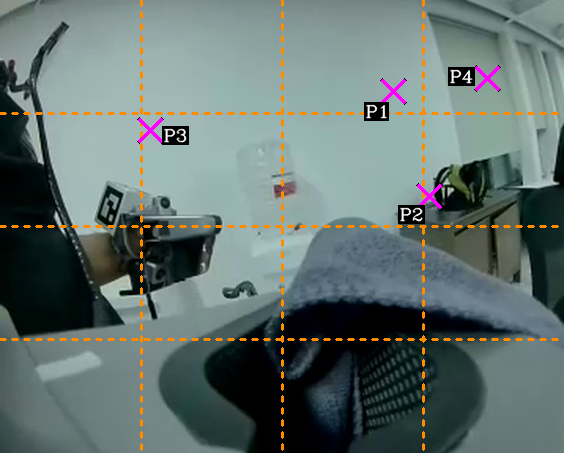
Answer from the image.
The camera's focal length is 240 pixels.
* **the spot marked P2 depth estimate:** 168 cm
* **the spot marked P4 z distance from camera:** 176 cm
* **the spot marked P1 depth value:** 147 cm
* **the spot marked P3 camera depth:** 131 cm
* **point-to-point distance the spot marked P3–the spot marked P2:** 205 cm
